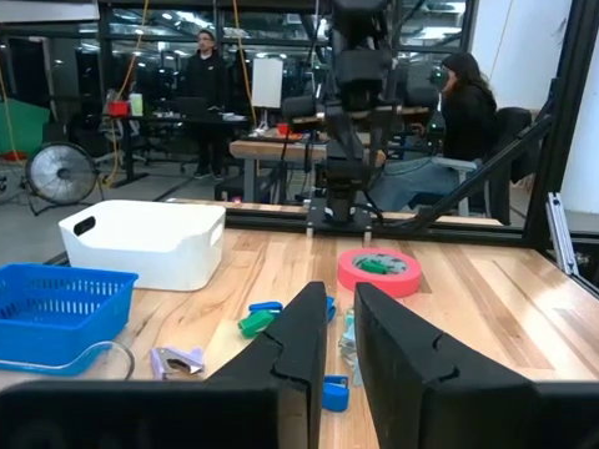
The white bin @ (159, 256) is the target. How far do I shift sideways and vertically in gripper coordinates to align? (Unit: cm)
left: 19.3 and down: 14.9
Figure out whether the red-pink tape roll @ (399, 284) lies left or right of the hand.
right
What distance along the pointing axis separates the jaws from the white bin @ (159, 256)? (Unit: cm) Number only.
36.3
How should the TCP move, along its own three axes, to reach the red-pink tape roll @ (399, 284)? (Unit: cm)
right: 11.4, down: 19.6 and forward: 37.8
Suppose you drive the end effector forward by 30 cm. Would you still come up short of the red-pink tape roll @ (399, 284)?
Yep
